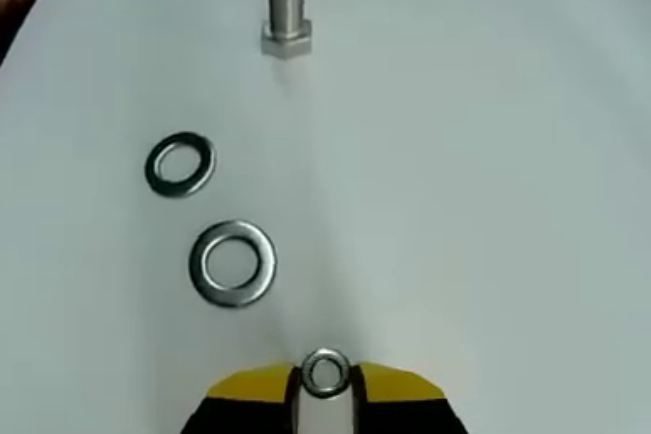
Measure the width of the small round metal washer at (227, 231) from the image. (Unit: mm)
37 millimetres

